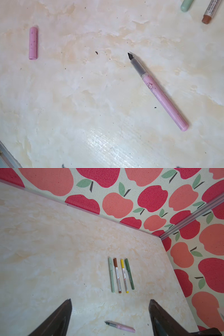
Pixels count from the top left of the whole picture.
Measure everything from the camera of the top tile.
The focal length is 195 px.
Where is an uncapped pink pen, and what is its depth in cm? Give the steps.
Position in the image: (159, 93)
Edges: (128, 52), (187, 129)
Size in the image = sqrt((187 - 128)^2 + (129 - 52)^2) = 97 px
Actual size: about 12.4 cm
Depth = focal length * actual size / size in the image = 195 * 12.4 / 97 = 24.9 cm
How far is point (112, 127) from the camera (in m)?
0.285
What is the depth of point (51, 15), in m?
0.367
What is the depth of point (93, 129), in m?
0.296
